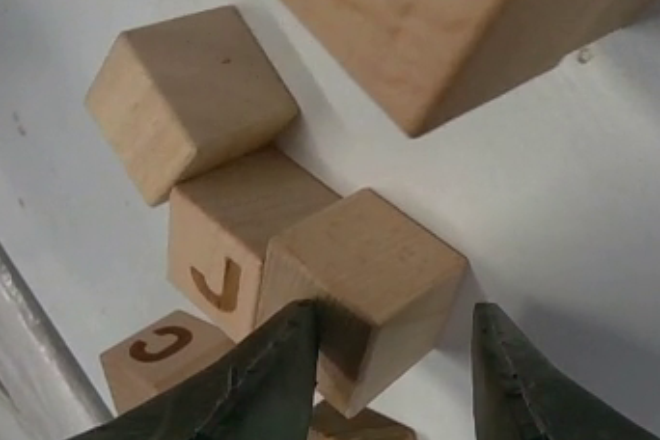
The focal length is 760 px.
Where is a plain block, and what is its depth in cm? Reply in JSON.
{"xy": [188, 95], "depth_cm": 15.3}
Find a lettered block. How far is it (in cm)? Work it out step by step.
Location: (226, 211)
Endpoints: (190, 296), (281, 155)
Size in the image = sqrt((281 - 190)^2 + (296 - 155)^2) = 168 px
Physical size: about 3.8 cm
Distance from the camera = focal length * physical size / size in the image = 760 * 3.8 / 168 = 17.2 cm
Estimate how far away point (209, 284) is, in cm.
16.7
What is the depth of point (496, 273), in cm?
15.4
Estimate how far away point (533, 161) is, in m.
0.138
